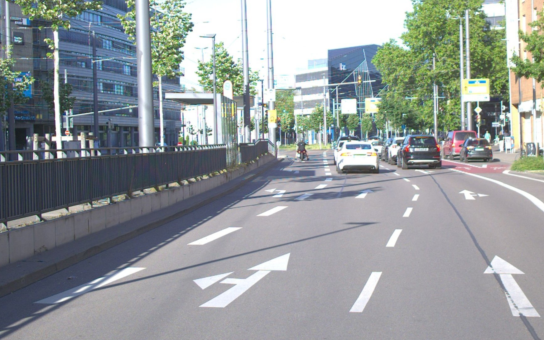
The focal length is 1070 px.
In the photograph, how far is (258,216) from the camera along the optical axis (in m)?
23.1

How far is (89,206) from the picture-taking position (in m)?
16.5

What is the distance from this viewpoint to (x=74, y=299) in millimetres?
11264

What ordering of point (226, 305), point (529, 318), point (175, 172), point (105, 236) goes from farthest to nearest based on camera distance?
point (175, 172)
point (105, 236)
point (226, 305)
point (529, 318)

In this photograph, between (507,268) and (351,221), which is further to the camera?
(351,221)

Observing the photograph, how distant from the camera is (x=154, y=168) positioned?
21874 millimetres

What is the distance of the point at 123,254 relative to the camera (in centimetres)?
1555

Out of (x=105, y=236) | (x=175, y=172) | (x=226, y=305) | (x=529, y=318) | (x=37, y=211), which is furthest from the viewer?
(x=175, y=172)

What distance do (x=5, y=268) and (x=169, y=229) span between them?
759 centimetres

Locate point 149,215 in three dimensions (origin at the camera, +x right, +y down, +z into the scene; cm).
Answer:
(-236, 87, 2061)

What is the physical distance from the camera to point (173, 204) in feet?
76.1

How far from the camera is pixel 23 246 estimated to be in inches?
513

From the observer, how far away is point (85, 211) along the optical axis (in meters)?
17.4

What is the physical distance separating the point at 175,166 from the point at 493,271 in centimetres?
1197

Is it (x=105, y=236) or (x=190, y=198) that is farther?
(x=190, y=198)

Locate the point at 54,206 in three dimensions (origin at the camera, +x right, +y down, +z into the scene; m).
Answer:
(-3.01, 0.50, 14.84)

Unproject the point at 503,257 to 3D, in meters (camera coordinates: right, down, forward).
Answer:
(3.30, 1.24, 15.20)

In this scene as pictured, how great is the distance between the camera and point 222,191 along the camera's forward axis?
1211 inches

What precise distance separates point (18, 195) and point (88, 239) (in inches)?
113

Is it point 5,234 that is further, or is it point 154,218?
point 154,218

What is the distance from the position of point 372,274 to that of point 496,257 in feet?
8.77

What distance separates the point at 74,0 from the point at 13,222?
19.0 feet

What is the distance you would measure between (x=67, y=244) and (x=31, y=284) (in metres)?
3.21
